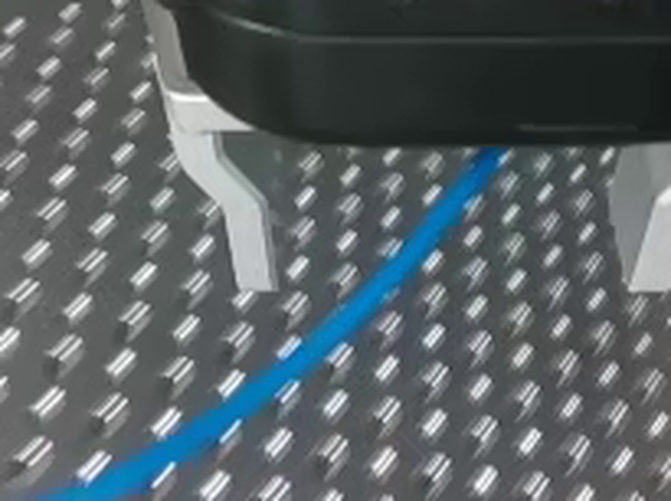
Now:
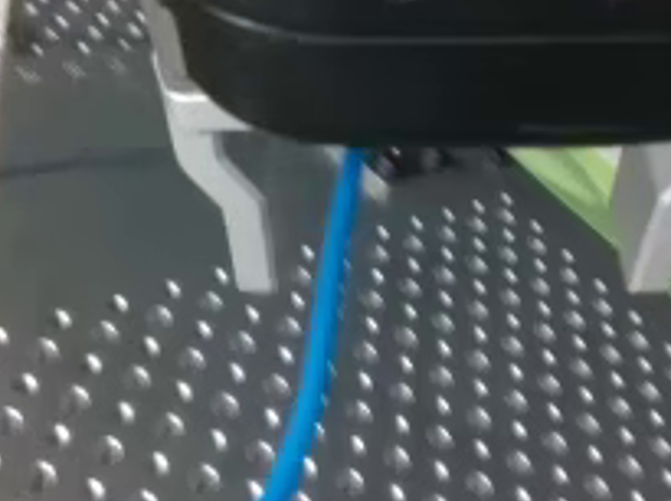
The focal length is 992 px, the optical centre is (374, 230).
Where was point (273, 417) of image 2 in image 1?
hidden
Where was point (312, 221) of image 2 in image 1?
out of view
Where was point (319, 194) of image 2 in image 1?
out of view
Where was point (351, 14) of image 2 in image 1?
on the gripper
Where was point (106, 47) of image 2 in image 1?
out of view
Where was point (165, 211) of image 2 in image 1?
out of view
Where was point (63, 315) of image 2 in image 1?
out of view
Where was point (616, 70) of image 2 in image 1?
on the gripper
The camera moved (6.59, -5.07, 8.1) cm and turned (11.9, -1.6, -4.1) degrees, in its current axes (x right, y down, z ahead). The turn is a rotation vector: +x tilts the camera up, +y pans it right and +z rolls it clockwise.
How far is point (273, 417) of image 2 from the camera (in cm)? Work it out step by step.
Match in image 1: hidden, so can't triangulate
Estimated depth ≈ 31.1 cm
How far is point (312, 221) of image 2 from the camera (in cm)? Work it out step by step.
Match in image 1: out of view, so can't triangulate
Estimated depth ≈ 39.2 cm
